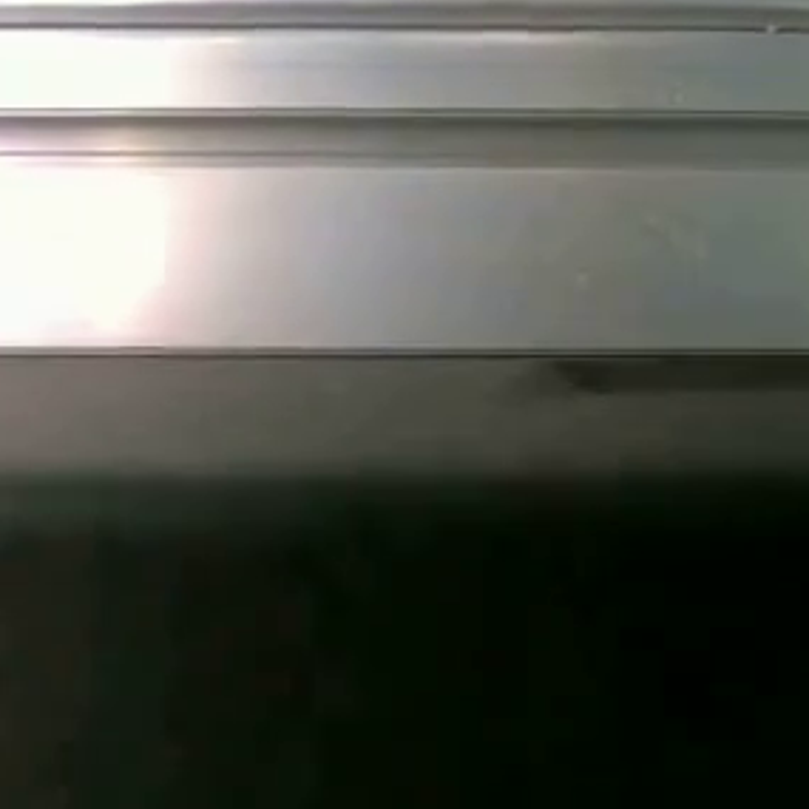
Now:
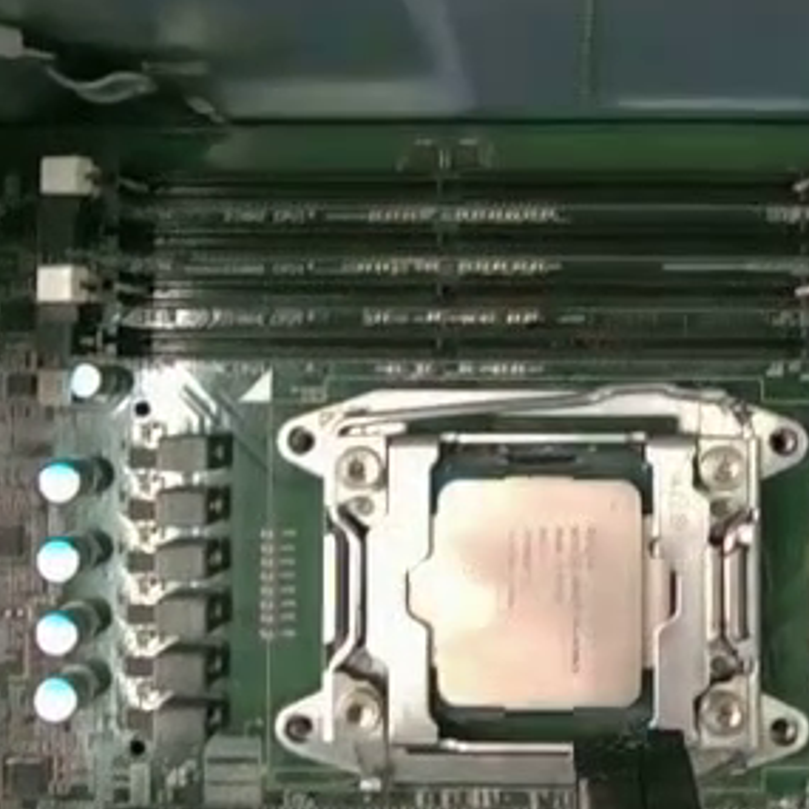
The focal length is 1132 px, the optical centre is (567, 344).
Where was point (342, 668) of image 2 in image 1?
out of view
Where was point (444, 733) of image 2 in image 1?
out of view
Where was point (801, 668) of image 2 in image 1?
out of view
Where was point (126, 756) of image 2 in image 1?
out of view
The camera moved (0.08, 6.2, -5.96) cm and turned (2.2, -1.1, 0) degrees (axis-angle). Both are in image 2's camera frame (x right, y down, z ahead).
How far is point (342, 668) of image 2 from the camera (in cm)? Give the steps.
Match in image 1: out of view, so can't triangulate
Estimated depth: about 21.5 cm
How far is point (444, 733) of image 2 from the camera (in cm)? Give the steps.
Match in image 1: out of view, so can't triangulate
Estimated depth: about 21.6 cm
